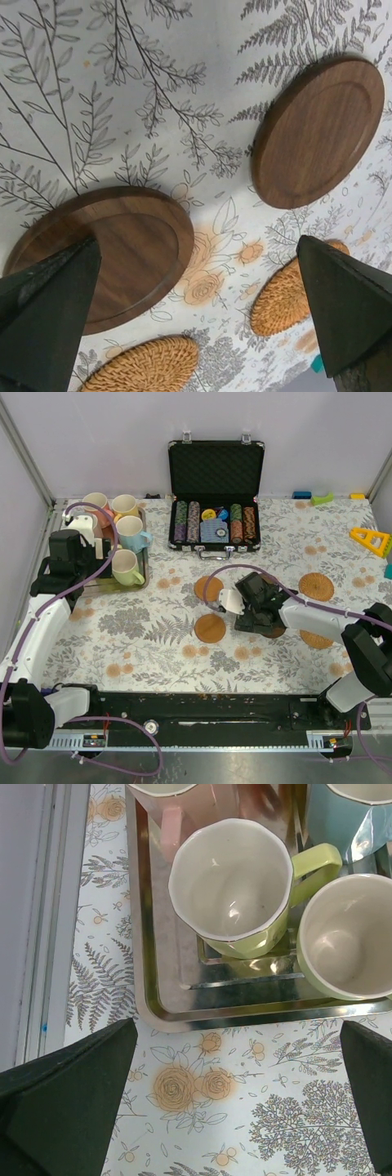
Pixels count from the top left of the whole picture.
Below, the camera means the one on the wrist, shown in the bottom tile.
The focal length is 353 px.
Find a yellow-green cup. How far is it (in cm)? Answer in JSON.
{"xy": [230, 885], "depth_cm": 32.2}
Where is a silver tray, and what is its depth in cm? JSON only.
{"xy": [159, 1005], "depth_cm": 34.0}
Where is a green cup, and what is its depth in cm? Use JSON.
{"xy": [359, 939], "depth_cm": 31.7}
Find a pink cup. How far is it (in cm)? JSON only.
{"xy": [192, 803], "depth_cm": 25.3}
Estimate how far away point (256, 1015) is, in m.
0.32
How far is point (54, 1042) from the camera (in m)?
0.37
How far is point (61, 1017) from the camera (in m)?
0.37
